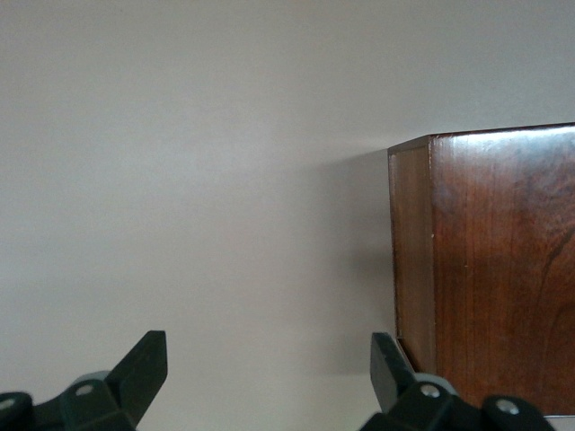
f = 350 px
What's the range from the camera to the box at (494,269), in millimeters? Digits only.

395

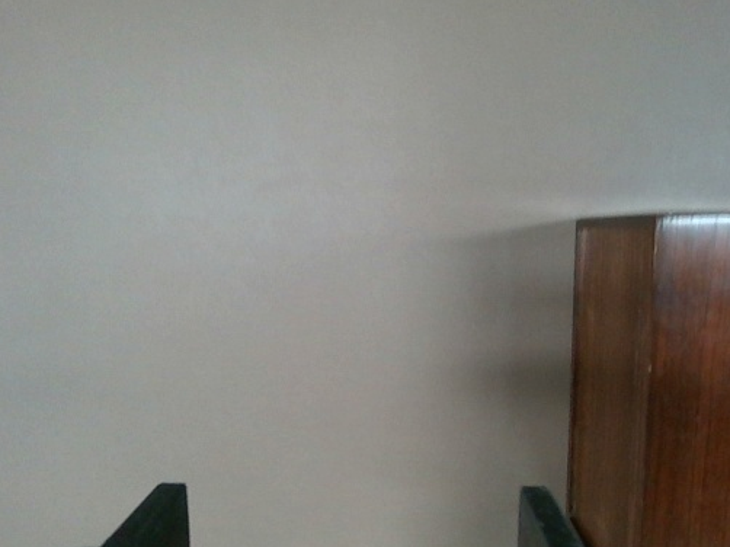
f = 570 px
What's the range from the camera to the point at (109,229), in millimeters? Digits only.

659

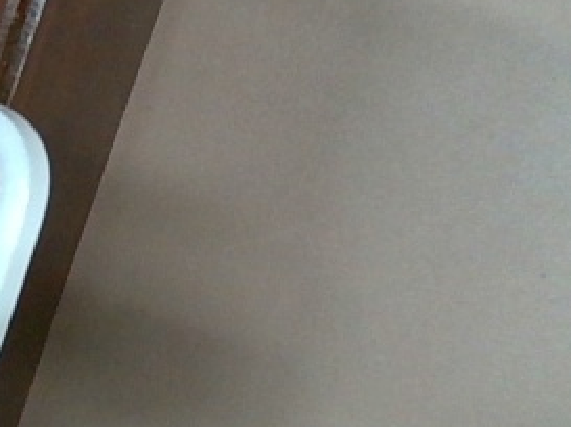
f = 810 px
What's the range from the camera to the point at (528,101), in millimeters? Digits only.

295

